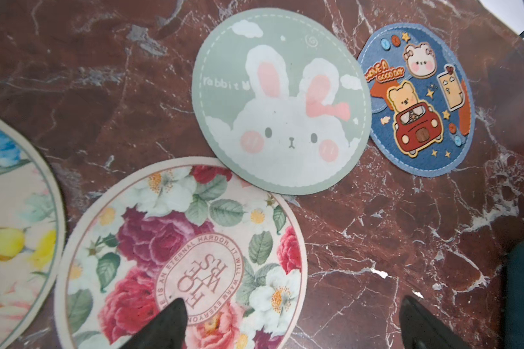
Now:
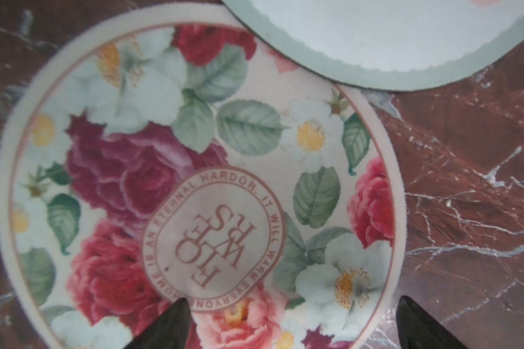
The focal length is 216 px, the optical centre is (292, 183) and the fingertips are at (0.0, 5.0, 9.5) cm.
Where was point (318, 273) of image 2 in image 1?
[262, 291]
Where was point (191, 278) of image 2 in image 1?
[185, 302]
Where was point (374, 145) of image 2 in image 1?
[288, 219]
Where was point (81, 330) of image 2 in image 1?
out of view
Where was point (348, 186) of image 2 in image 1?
[276, 240]
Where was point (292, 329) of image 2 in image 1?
[246, 331]
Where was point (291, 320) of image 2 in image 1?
[246, 324]
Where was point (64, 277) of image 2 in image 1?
[97, 309]
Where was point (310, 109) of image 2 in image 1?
[257, 203]
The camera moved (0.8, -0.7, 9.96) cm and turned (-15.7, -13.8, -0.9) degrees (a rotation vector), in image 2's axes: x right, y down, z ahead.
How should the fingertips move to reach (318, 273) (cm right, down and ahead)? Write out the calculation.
Match in image 1: (262, 291)
Lens distortion: small, but non-square pixels can throw off triangulation
Estimated depth ≈ 10.5 cm
Right of the camera ≈ 1.3 cm
Down from the camera ≈ 4.1 cm
From the fingertips = (right, down, depth) - fingertips = (1.3, 4.1, 10.5) - (0.0, 5.0, 9.5) = (1.3, -0.9, 1.0) cm
Between the fingers? maybe
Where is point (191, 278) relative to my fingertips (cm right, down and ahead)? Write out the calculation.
Match in image 1: (185, 302)
Lens distortion: small
Without the rotation = (185, 302) rotated by (15.7, 13.8, 0.9) degrees = (250, 226)
Parallax in x = 250 - 191 = 59 px
Pixels from centre = 250 - 292 = -42 px
Depth = (focal length · move right - pixels from centre · move ahead) / parallax = (216 · 0.8 - (-42) · 9.96) / 59 = (172.8 - (-418.32)) / 59 = 591.12 / 59 = 10.0 cm
Right of the camera ≈ -4.7 cm
Down from the camera ≈ 4.2 cm
From the fingertips = (right, down, depth) - fingertips = (-4.7, 4.2, 10.0) - (0.0, 5.0, 9.5) = (-4.7, -0.8, 0.5) cm
Between the fingers? maybe
